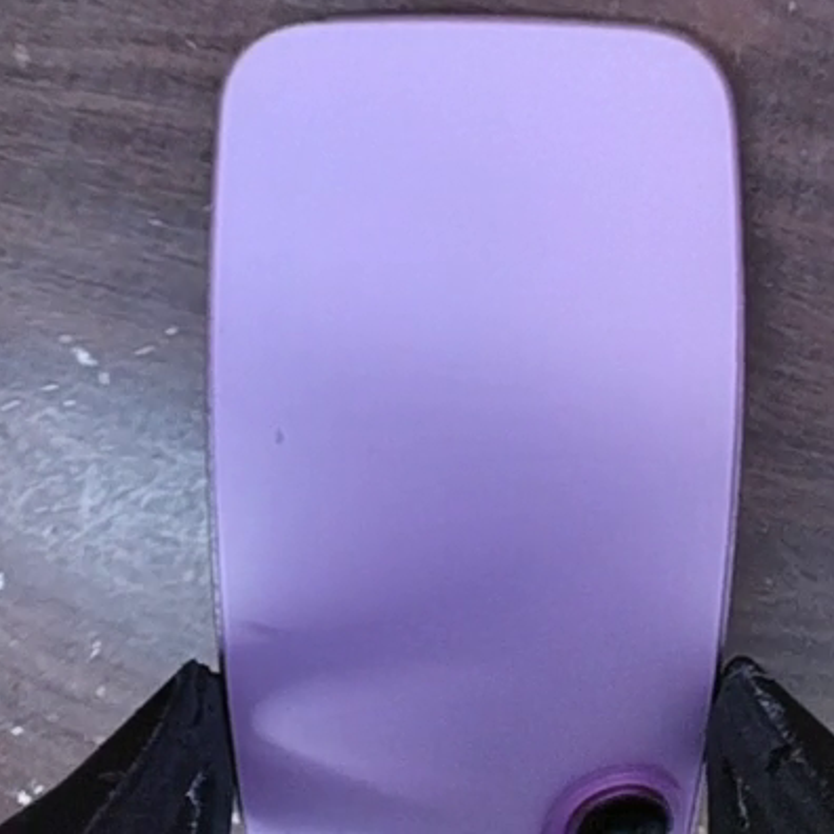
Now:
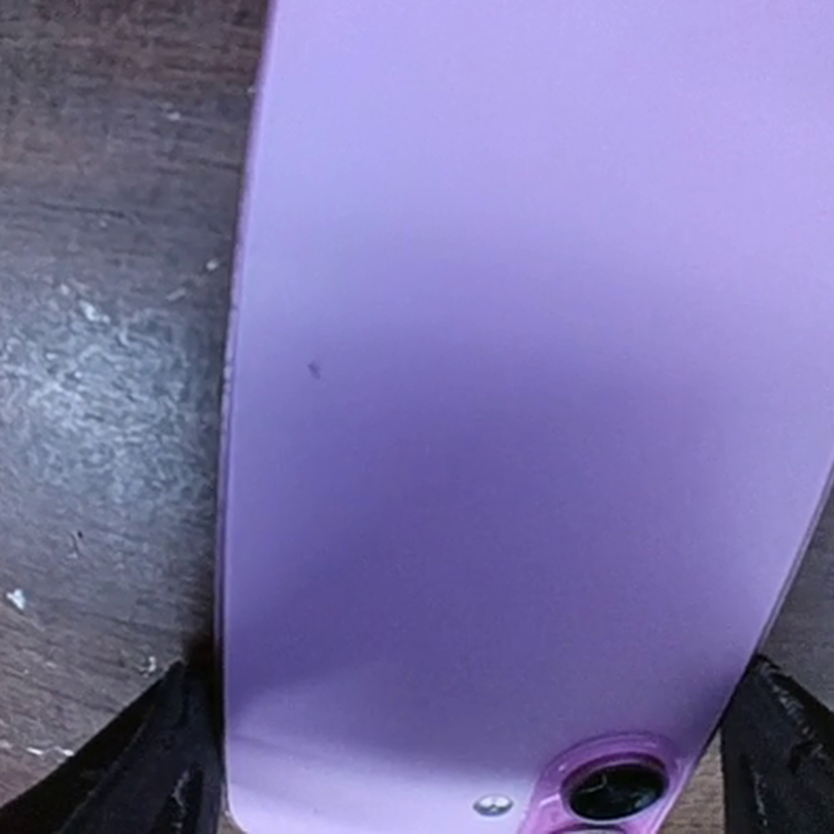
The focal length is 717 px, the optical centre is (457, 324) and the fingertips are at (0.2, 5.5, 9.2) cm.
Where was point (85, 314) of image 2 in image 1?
[79, 358]
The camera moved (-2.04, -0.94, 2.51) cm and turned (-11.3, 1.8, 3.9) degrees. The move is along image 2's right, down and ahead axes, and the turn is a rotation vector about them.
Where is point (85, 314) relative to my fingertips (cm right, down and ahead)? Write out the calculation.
Same point in image 1: (79, 358)
Lens distortion: too large to triangulate
Estimated depth ≈ 7.7 cm
Right of the camera ≈ -4.4 cm
Down from the camera ≈ -0.1 cm
From the fingertips = (right, down, depth) - fingertips = (-4.4, -0.1, 7.7) - (0.2, 5.5, 9.2) = (-4.6, -5.6, -1.5) cm
Is that point where the fingertips would close? no
